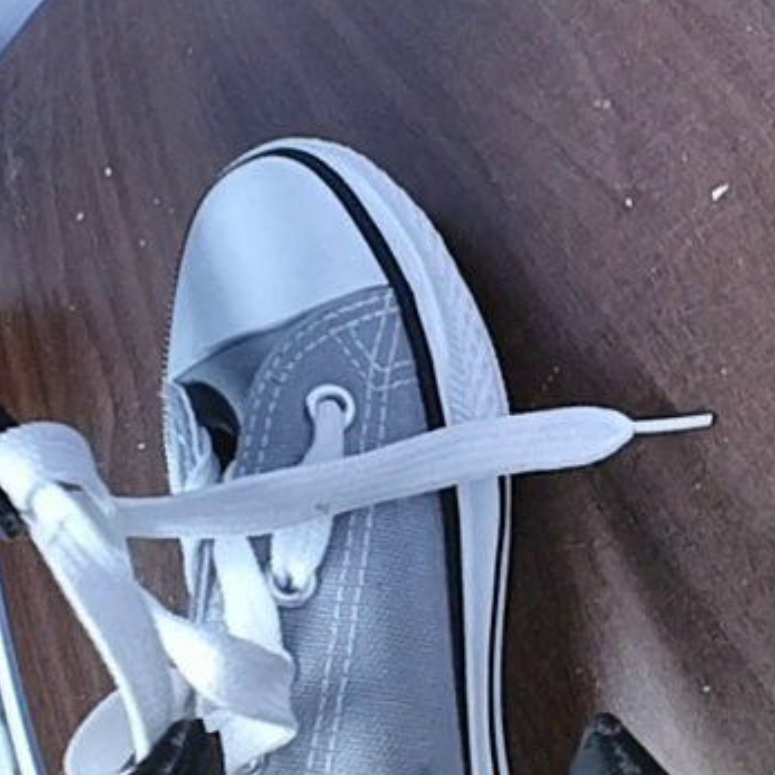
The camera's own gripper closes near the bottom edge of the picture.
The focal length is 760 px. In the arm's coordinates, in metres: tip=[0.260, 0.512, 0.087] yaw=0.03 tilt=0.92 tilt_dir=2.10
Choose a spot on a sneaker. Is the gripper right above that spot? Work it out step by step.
Sneaker: pixel (349, 443)
Going straight down, the gripper lands at: (567, 700)
Error right in the image ≈ -0.021 m
Error up in the image ≈ 0.051 m
Image right, in the arm's axes = (cos(yaw), sin(yaw)) = (cos(0.03), sin(0.03)) = (1.000, 0.030)
Image up, in the arm's axes = (-sin(yaw), cos(yaw)) = (-0.030, 1.000)
Move = error right × image right + error up × image up = -0.021 × (1.000, 0.030) + 0.051 × (-0.030, 1.000) = (-0.023, 0.050) m
Target = tip + move = (0.260, 0.512) + (-0.023, 0.050) = (0.237, 0.562) m
Distance to move = √((-0.023)² + 0.050²) = 0.055 m
Lined up (within 0.02 m)? 0.055 ≥ 0.02, so no
